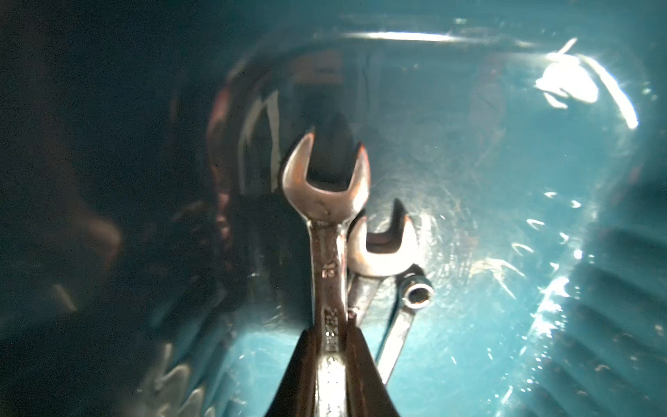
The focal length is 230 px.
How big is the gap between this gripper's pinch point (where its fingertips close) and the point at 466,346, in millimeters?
65

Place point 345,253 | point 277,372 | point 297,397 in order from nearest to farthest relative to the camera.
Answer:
point 297,397
point 345,253
point 277,372

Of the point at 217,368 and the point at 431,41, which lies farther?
the point at 217,368

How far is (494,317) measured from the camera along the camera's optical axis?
10.2 centimetres

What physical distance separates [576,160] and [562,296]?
0.055 meters

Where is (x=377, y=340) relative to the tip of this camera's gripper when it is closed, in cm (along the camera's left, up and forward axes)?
(-2.0, -0.6, 1.0)

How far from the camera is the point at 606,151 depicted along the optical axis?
0.074m

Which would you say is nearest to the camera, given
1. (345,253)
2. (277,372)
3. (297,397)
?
(297,397)

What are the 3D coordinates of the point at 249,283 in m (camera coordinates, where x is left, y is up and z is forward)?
(0.032, -0.028, 0.090)

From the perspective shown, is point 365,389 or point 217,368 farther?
point 217,368

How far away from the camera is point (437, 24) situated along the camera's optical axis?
59mm

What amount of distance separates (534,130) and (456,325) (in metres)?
0.078

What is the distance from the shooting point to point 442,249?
8.9 cm

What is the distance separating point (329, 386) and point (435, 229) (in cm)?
6.5

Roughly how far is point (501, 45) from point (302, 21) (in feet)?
0.173

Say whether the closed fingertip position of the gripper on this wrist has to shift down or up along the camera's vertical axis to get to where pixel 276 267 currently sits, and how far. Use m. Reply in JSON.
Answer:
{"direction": "up", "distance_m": 0.029}

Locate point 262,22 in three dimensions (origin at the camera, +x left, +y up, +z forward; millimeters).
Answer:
(18, 44, 60)

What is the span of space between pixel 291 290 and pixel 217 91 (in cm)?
6.9

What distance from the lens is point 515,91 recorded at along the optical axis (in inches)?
2.68

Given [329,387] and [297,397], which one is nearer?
[297,397]

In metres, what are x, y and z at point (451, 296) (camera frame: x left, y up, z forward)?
(-0.050, -0.035, 0.097)

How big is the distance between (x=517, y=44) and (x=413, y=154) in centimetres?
3.6

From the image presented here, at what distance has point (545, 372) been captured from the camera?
0.108 metres

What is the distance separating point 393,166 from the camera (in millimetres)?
77

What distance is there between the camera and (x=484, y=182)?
3.13 inches

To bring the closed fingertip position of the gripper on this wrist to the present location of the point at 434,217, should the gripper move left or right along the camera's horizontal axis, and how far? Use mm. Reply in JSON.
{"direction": "right", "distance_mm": 37}

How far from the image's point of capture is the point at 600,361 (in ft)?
0.292
